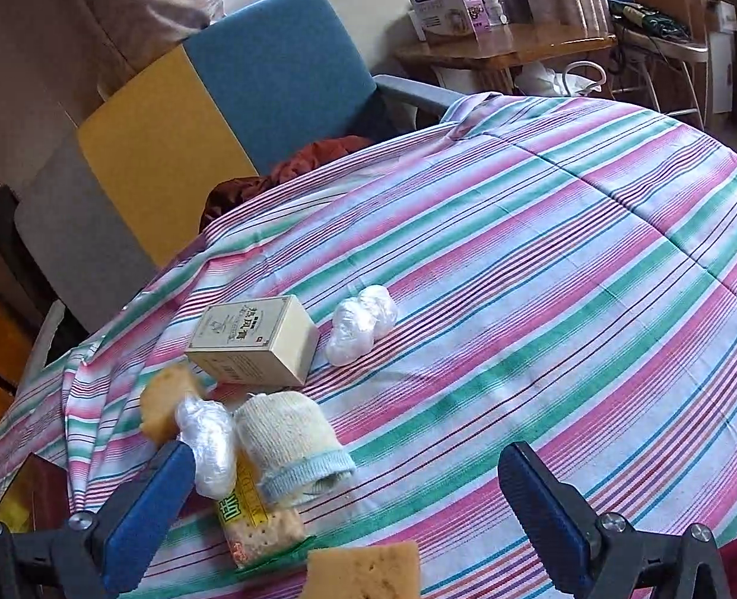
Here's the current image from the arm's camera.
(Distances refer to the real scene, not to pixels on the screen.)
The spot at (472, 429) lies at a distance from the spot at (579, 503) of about 137 mm.
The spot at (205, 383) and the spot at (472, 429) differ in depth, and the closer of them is the spot at (472, 429).
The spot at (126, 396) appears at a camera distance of 342 mm.
